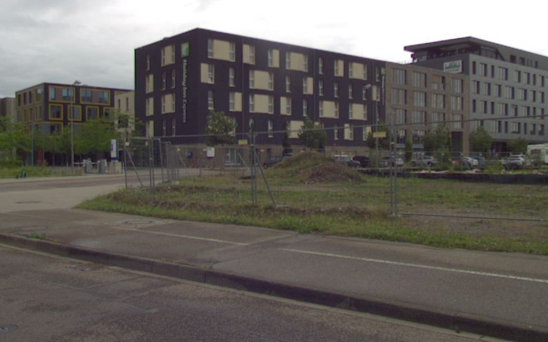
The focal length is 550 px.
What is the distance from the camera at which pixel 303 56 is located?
250 feet

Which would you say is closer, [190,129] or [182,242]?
[182,242]

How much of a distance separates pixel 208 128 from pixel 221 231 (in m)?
43.2

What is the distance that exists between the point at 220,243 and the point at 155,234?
176cm

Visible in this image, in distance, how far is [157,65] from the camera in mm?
71072

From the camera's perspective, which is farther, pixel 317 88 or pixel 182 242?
pixel 317 88

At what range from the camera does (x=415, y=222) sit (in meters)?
12.4

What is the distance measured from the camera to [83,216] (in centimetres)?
1441

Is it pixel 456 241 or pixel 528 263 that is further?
pixel 456 241

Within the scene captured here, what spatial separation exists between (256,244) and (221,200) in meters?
10.9

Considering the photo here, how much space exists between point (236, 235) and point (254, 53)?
203ft

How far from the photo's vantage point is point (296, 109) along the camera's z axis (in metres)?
75.4

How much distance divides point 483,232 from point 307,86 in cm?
6738

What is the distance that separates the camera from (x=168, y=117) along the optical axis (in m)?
69.3

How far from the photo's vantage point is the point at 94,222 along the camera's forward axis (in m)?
13.0

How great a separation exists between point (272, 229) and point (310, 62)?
68.6m

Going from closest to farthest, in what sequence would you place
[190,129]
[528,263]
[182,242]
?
[528,263], [182,242], [190,129]

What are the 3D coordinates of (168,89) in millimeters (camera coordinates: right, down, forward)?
(-13511, -10054, 69206)

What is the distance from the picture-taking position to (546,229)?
10.9 m

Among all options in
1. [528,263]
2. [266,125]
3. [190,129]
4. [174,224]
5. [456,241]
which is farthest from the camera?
[266,125]

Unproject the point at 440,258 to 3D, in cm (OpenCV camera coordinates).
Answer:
(229, 118, 786)

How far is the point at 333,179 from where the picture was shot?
3029 cm

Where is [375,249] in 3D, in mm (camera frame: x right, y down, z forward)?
(1563, 1184, 8751)
